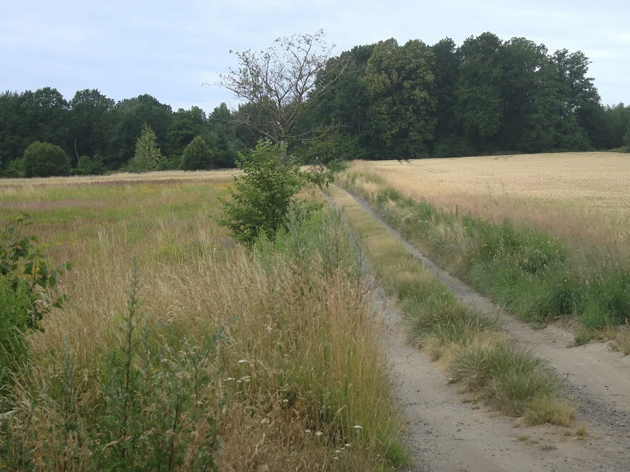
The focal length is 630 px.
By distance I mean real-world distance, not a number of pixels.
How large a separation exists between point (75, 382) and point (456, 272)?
9.73 m

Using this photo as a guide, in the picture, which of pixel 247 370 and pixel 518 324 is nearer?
pixel 247 370

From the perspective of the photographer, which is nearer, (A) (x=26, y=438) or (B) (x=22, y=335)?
(A) (x=26, y=438)

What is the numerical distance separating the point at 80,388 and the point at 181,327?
132 cm

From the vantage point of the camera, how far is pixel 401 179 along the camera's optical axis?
111 ft

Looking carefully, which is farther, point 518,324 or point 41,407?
point 518,324

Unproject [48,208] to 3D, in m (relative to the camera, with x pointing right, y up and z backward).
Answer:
(-10.84, 1.14, -26.42)

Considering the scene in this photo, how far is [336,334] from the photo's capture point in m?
4.99

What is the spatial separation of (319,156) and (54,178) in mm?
43029

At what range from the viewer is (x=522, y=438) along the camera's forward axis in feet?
16.7

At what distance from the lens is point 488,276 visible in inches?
451

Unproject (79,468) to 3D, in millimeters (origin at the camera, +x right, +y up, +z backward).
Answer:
(-1177, -1162, -3260)

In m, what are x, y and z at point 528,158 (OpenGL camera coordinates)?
(23.60, 8.54, -68.50)

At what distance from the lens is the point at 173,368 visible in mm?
3429

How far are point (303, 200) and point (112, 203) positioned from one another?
685 inches

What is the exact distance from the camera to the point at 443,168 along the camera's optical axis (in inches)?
2097

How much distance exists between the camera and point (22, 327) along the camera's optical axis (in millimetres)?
5335

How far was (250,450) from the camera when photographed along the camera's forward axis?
3.82 meters

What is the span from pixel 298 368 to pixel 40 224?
18.3 metres

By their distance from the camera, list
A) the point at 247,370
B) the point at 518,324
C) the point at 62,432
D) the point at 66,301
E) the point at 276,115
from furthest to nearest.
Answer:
1. the point at 276,115
2. the point at 518,324
3. the point at 66,301
4. the point at 247,370
5. the point at 62,432

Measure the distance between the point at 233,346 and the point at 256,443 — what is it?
1.09 meters

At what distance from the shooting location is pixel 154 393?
3554 millimetres

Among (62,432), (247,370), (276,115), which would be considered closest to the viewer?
(62,432)
